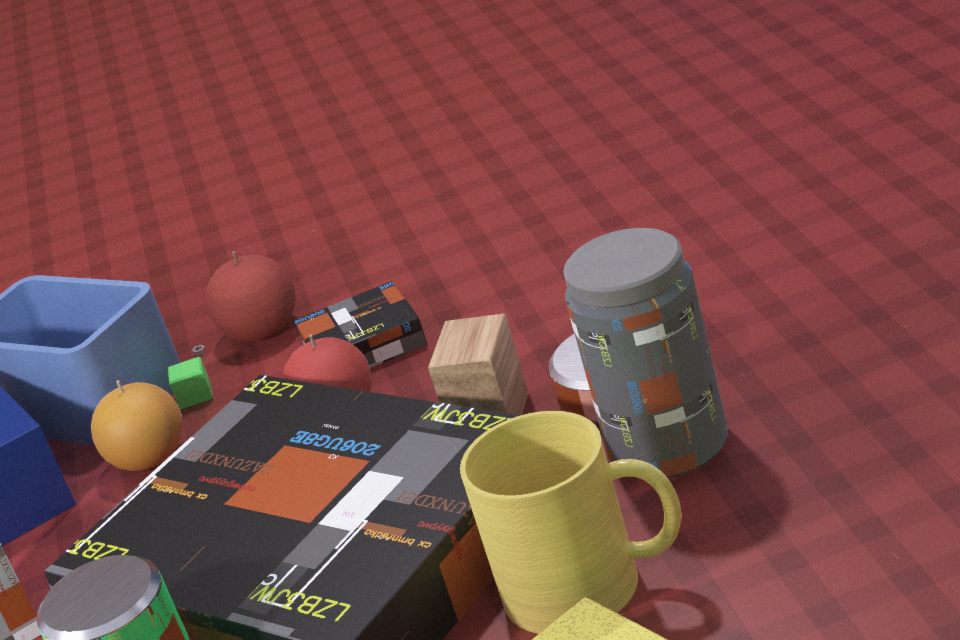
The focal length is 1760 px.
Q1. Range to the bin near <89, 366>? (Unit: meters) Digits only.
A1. 1.34

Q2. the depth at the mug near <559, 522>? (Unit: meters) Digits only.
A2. 1.00

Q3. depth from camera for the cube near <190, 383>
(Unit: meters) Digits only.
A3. 1.38

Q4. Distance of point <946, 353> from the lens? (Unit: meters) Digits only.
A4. 1.19

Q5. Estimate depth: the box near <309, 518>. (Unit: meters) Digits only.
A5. 1.11

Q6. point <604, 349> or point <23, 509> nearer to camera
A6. point <604, 349>

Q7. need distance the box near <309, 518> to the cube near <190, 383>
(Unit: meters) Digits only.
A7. 0.30

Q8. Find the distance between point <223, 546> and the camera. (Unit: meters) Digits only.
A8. 1.11

